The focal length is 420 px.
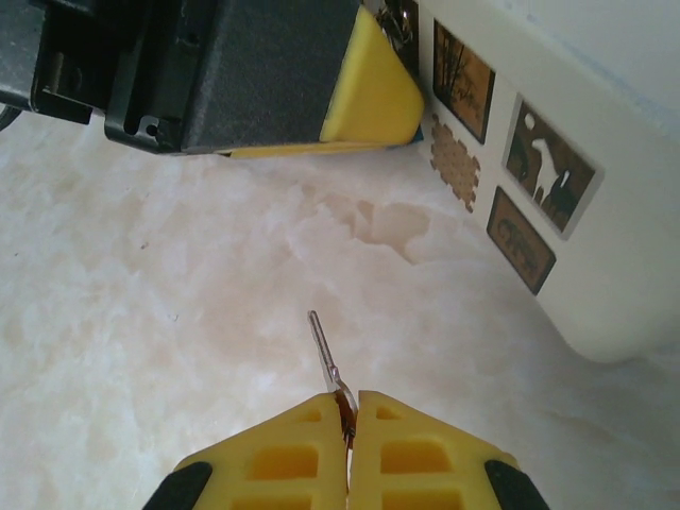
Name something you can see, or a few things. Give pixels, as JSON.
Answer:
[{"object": "key", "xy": [322, 345]}]

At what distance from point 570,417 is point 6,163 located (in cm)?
44.5

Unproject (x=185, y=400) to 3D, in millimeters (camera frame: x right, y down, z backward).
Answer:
(-77, 70, -207)

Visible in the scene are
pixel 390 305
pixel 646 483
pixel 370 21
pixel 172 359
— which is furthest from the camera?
pixel 172 359

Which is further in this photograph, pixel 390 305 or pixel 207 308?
pixel 207 308

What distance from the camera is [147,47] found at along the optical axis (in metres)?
0.105

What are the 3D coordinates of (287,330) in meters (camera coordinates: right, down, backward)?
(-0.026, 0.035, -0.203)

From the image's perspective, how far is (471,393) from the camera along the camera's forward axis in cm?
16.4

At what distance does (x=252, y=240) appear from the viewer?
23.1 centimetres

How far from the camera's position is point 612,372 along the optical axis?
0.494 ft

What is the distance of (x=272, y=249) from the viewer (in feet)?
0.736

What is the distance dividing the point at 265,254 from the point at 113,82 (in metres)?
0.123

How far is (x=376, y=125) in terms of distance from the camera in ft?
0.400

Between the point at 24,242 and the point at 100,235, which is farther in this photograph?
the point at 24,242

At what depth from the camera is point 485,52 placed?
100 mm

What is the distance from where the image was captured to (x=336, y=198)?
0.729 ft

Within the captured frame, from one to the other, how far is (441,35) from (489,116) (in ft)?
0.089

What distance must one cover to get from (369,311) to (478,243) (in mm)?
58
